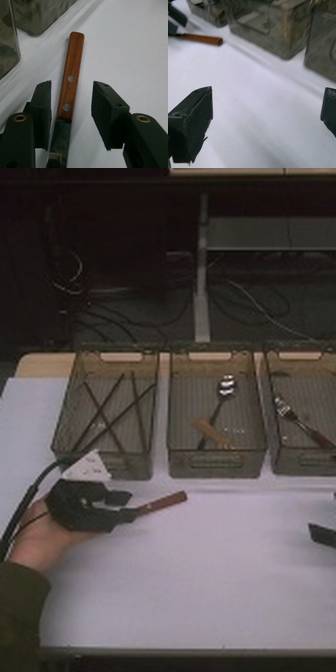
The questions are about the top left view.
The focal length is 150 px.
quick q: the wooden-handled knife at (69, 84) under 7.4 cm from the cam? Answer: No
